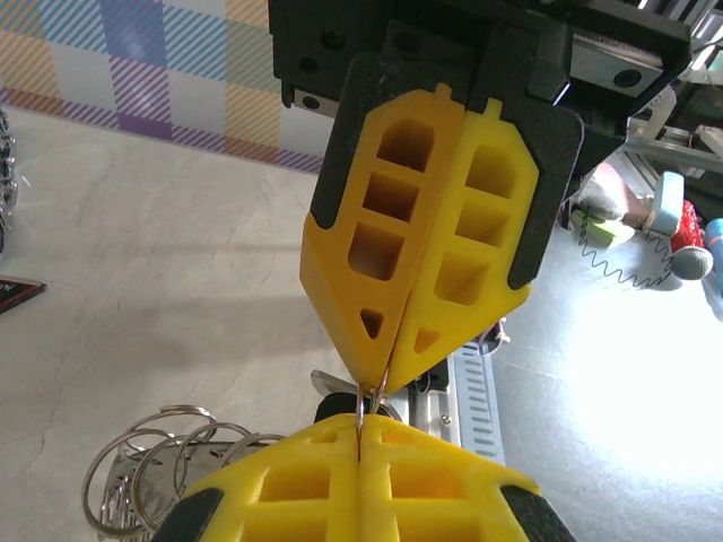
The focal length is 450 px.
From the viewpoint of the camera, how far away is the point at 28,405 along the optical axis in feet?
1.138

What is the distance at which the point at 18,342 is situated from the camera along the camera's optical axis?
1.254 ft

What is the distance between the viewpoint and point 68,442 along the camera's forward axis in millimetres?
334

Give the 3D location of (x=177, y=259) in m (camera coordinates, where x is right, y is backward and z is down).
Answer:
(-0.197, -0.491, -0.015)

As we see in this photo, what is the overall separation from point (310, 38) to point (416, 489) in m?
0.104

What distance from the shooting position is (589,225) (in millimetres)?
685

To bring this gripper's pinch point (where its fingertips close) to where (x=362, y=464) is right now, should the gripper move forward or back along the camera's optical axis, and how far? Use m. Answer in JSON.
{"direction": "back", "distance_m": 0.023}

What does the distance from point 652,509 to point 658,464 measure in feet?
0.167

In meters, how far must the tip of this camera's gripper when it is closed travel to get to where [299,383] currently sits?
0.328

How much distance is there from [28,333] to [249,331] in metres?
0.192

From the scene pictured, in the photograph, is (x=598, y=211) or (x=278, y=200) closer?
(x=278, y=200)

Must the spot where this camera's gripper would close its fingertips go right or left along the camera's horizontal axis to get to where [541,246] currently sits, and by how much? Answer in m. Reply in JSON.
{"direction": "right", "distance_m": 0.038}

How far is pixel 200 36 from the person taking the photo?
2.056 ft

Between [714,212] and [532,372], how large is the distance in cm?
115.1

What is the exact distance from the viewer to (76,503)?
307 millimetres

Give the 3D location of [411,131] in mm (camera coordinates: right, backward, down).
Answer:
(12, -92, -29)

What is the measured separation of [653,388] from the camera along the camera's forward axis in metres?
0.492

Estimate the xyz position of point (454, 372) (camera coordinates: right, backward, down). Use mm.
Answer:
(102, -455, 102)

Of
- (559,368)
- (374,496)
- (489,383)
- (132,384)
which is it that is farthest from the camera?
(559,368)

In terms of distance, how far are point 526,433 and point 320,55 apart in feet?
1.339

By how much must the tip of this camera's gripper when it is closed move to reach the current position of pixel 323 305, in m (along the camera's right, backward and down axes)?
(-0.007, -0.002, -0.028)

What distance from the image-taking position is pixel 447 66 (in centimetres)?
9.3

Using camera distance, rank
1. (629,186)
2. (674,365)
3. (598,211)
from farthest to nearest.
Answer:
(629,186) → (598,211) → (674,365)

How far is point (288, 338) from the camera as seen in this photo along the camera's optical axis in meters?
0.444

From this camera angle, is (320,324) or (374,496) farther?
(320,324)

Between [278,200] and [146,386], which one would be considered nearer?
[146,386]

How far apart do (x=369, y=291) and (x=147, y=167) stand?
0.601 meters
